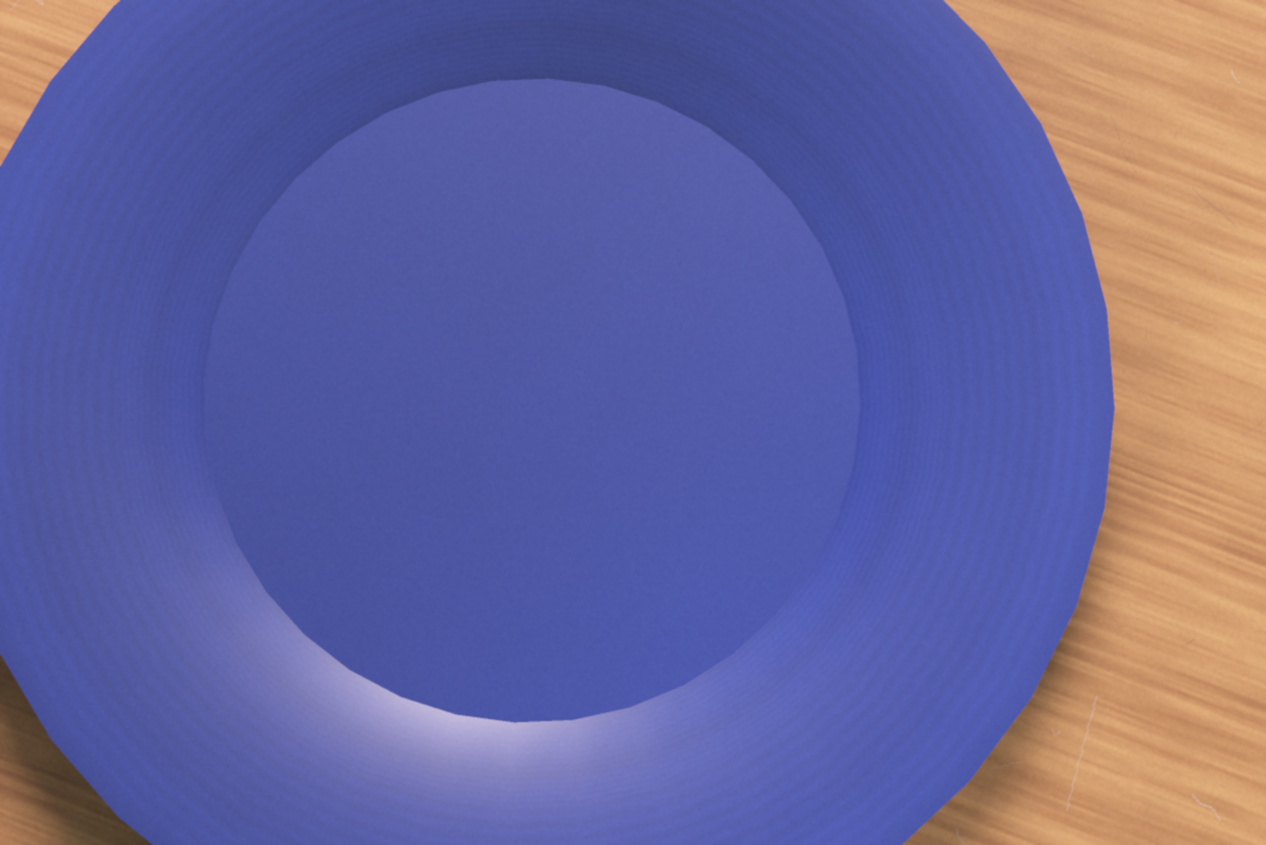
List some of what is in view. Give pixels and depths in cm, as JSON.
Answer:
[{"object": "plate", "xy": [540, 418], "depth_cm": 51.6}]

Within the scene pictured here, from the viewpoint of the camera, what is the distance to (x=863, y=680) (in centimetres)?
50.0

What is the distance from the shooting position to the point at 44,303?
0.512m

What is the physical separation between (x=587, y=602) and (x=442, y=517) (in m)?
0.032

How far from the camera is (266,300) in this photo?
1.707 ft

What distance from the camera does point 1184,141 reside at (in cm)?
53.0

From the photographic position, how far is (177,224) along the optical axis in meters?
0.518

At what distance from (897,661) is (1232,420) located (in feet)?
0.273

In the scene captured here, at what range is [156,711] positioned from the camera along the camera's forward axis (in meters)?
0.497

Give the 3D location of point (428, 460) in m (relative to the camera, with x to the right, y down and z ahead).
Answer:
(-0.039, 0.007, 0.514)

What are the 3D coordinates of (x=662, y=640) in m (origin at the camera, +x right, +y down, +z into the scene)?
(0.006, 0.041, 0.508)

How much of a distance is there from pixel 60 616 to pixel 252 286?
74 mm

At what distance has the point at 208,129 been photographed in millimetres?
520

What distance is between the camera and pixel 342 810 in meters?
0.495

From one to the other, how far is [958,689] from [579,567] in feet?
0.247
